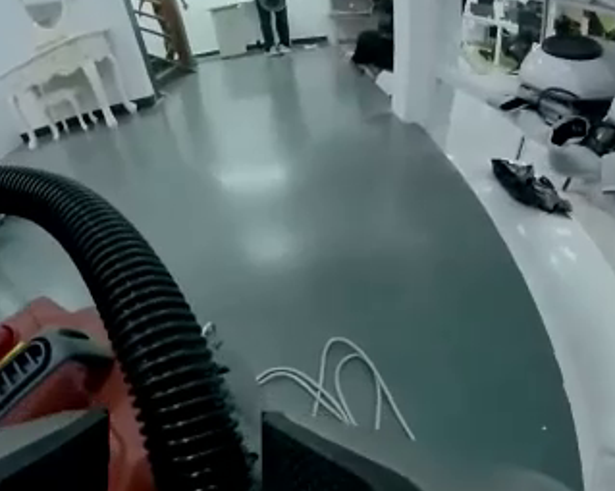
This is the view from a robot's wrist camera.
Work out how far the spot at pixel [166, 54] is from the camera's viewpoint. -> About 3.00 m
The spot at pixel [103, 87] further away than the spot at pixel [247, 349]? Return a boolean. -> True
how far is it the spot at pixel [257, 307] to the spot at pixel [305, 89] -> About 1.92 m
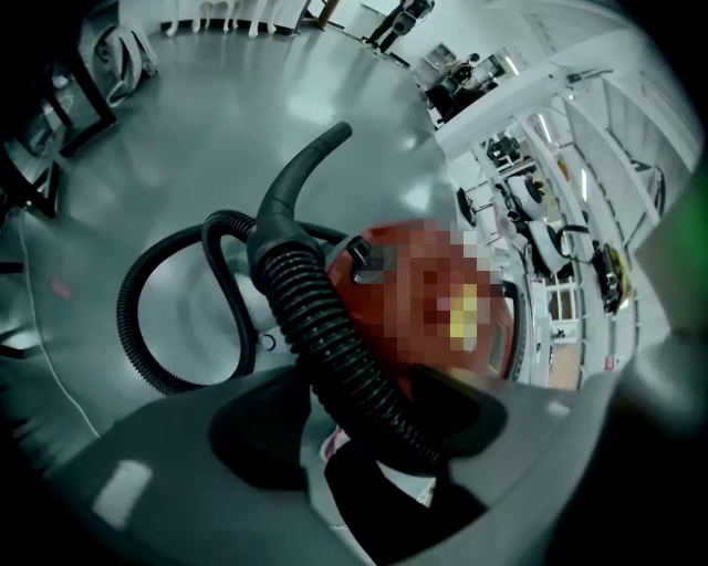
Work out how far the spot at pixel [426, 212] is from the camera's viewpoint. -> About 0.85 m
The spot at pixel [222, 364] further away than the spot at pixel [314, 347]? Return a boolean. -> True
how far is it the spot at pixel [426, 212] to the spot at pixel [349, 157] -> About 0.50 m
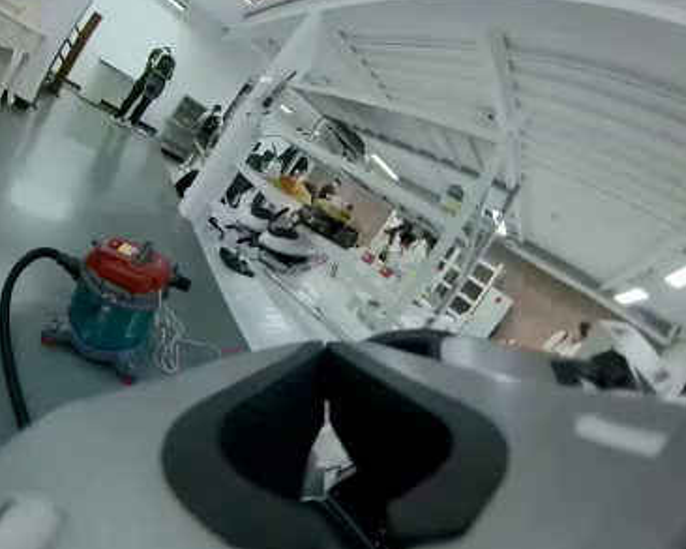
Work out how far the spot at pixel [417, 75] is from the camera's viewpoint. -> About 2.61 m
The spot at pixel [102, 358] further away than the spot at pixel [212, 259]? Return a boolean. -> False
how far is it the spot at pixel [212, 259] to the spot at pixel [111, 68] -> About 4.05 m
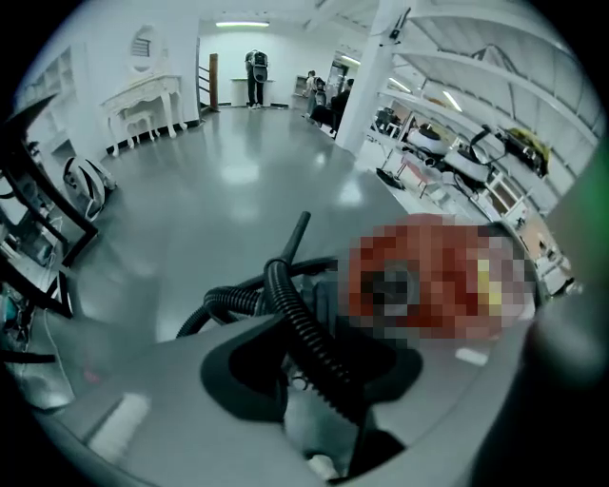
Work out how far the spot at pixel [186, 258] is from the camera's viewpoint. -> About 0.45 m
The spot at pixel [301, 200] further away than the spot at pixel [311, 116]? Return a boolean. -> False
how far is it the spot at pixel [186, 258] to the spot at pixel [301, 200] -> About 0.60 m
